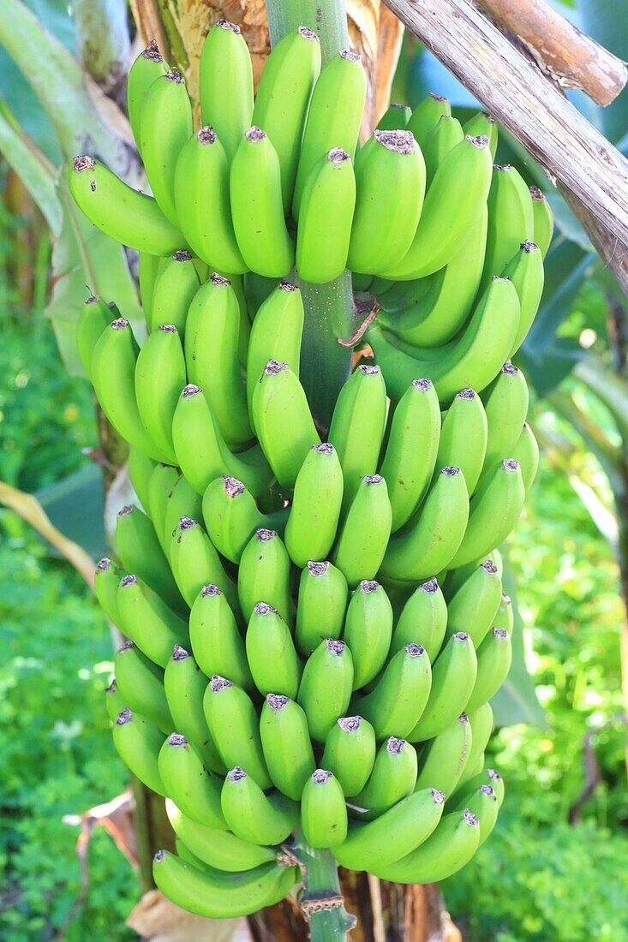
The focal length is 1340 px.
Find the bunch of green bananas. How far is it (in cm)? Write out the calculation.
Location: (287, 521)
Edge pixels: (287, 891), (307, 34)
Size in the image = sqrt((307 - 287)**2 + (891 - 34)**2) = 857 px
Real size ~ 80.0 cm
Distance = focal length * real size / size in the image = 1340 * 80.0 / 857 = 125.1 cm
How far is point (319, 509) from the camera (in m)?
1.204
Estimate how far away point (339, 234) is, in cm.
116.7
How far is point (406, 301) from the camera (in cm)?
131.6
